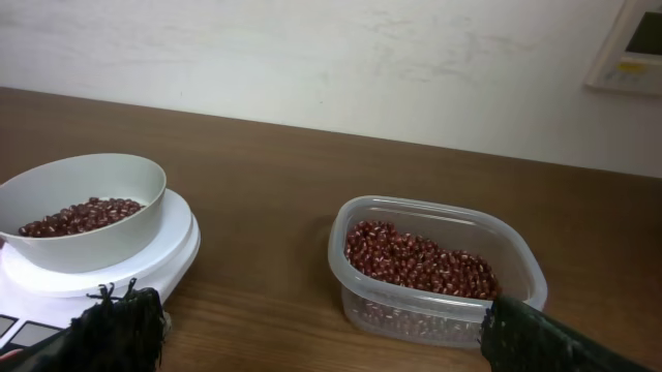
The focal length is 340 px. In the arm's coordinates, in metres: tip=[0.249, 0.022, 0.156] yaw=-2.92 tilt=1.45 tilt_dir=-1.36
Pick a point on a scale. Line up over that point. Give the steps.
Scale: pixel (44, 300)
Spot straight below the gripper: below the picture
Error right in the picture ≈ -0.199 m
Error up in the picture ≈ 0.102 m
Picture right, in the arm's axes = (cos(yaw), sin(yaw)) = (cos(-2.92), sin(-2.92)) = (-0.976, -0.220)
Picture up, in the arm's axes = (-sin(yaw), cos(yaw)) = (0.220, -0.976)
Move = error right · picture right + error up · picture up = -0.199 · (-0.976, -0.220) + 0.102 · (0.220, -0.976) = (0.217, -0.056) m
Target = tip + move = (0.249, 0.022) + (0.217, -0.056) = (0.466, -0.034) m
Distance to move = √(0.217² + (-0.056)²) = 0.224 m
Lined up to begin with (within 0.02 m)? 0.224 ≥ 0.02, so no
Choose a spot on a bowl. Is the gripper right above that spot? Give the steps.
Bowl: pixel (58, 185)
Spot straight below the gripper: below the picture
Error right in the picture ≈ -0.233 m
Error up in the picture ≈ 0.188 m
Picture right, in the arm's axes = (cos(yaw), sin(yaw)) = (cos(-2.92), sin(-2.92)) = (-0.976, -0.220)
Picture up, in the arm's axes = (-sin(yaw), cos(yaw)) = (0.220, -0.976)
Move = error right · picture right + error up · picture up = -0.233 · (-0.976, -0.220) + 0.188 · (0.220, -0.976) = (0.269, -0.132) m
Target = tip + move = (0.249, 0.022) + (0.269, -0.132) = (0.518, -0.110) m
Distance to move = √(0.269² + (-0.132)²) = 0.300 m
Lined up (within 0.02 m)? 0.300 ≥ 0.02, so no
